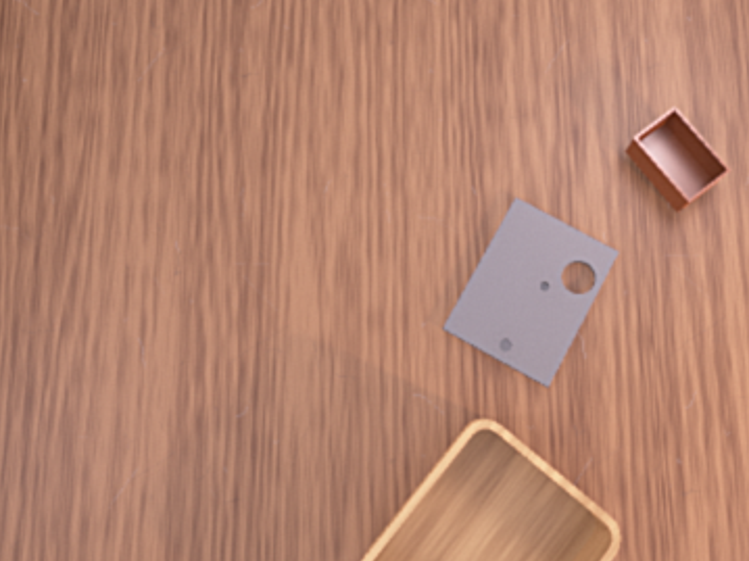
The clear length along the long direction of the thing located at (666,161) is 7.2 cm.
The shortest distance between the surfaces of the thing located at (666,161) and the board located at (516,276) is 6.9 cm.
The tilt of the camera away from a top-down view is 11°.
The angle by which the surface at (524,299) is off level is 0°.
